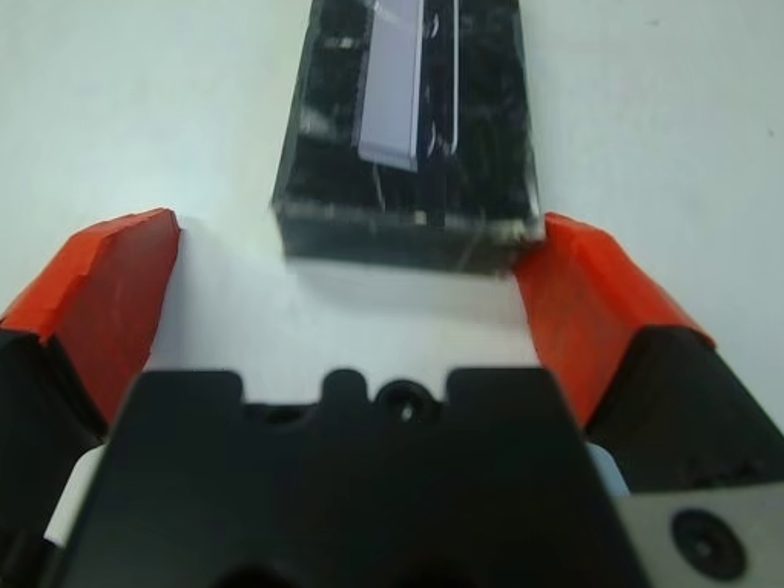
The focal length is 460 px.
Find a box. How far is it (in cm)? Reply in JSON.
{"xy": [408, 169], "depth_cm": 10.6}
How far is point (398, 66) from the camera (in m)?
0.120
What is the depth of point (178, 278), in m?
0.115
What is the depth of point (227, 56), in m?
0.146
